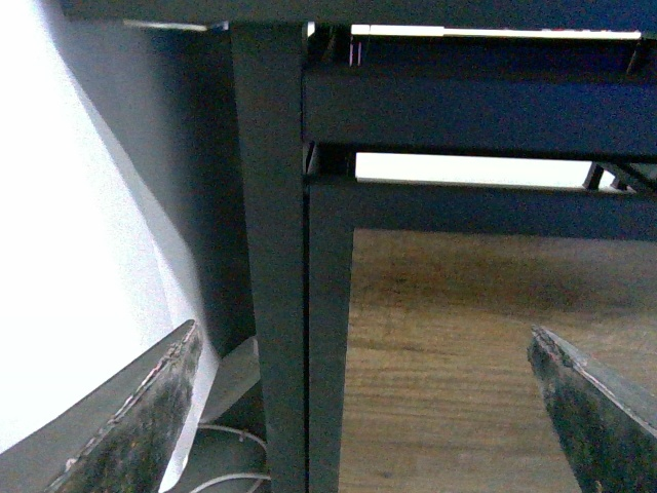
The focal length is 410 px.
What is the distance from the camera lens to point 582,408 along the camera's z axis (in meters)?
0.082

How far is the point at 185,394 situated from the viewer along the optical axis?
91mm

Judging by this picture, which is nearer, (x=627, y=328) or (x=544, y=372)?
(x=544, y=372)

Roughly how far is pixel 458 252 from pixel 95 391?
0.236 meters

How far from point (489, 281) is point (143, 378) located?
250mm

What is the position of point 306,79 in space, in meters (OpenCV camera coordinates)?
(-0.010, -0.083, 0.199)

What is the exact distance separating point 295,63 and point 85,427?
0.574 feet

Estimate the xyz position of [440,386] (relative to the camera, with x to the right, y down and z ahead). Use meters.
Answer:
(0.094, 0.113, 0.339)

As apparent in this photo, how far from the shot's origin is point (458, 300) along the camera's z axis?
290 millimetres

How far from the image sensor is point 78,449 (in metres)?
0.061

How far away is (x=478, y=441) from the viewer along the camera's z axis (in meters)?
0.370

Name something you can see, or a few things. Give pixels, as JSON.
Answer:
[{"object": "shelf", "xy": [278, 258]}]

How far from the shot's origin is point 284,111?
206 millimetres

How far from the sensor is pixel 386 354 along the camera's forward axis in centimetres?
32.6

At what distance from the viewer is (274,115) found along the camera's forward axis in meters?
0.208

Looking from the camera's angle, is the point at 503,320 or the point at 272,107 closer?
the point at 272,107

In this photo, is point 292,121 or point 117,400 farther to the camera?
point 292,121

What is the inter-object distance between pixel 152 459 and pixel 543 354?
0.087 meters
